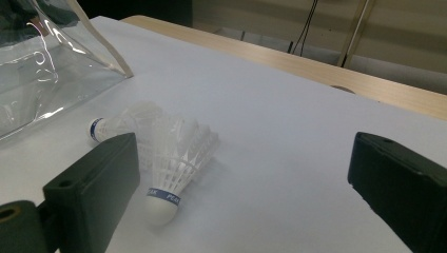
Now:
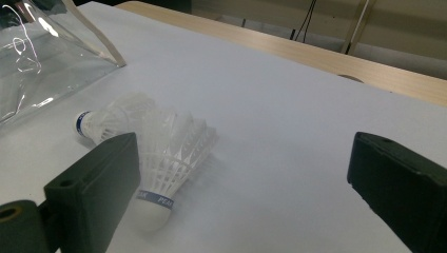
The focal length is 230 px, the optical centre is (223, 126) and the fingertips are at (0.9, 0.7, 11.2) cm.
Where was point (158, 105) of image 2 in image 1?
[166, 113]
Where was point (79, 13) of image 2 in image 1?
[92, 27]
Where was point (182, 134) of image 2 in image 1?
[189, 138]
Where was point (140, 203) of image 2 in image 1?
[150, 200]
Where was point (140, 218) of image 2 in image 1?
[150, 213]
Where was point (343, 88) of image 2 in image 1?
[336, 98]
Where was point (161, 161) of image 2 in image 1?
[170, 162]
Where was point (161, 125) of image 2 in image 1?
[170, 130]
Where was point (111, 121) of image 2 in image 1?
[121, 127]
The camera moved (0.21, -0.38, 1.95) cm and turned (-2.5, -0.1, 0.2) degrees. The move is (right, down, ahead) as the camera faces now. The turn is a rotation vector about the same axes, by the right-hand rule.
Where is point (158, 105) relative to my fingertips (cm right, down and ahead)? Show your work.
Match in image 1: (166, 113)
Lens distortion: small
With the camera's turn undone = (166, 113) rotated by (2.5, 0.1, -0.2) degrees = (166, 103)
Parallax in x = 166 − 158 = 8 px, too small to triangulate
Depth ≈ 25.7 cm
Right of the camera = (x − centre x) × depth / focal length = (158 − 223) × 25.7 / 230 = -7.3 cm
Down from the camera = (y − centre y) × depth / focal length = (105 − 126) × 25.7 / 230 = -2.3 cm
From the fingertips = (right, down, depth) − fingertips = (-7.3, -2.3, 25.7) − (0.9, 0.7, 11.2) = (-8.2, -3.0, 14.5) cm
Between the fingers? no
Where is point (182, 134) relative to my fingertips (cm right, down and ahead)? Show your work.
Match in image 1: (189, 138)
Lens distortion: small
With the camera's turn undone = (189, 138) rotated by (2.5, 0.1, -0.2) degrees = (189, 128)
Parallax in x = 189 − 182 = 7 px, too small to triangulate
Depth ≈ 16.0 cm
Right of the camera = (x − centre x) × depth / focal length = (182 − 223) × 16.0 / 230 = -2.9 cm
Down from the camera = (y − centre y) × depth / focal length = (134 − 126) × 16.0 / 230 = 0.6 cm
From the fingertips = (right, down, depth) − fingertips = (-2.9, 0.6, 16.0) − (0.9, 0.7, 11.2) = (-3.8, -0.1, 4.8) cm
Between the fingers? no
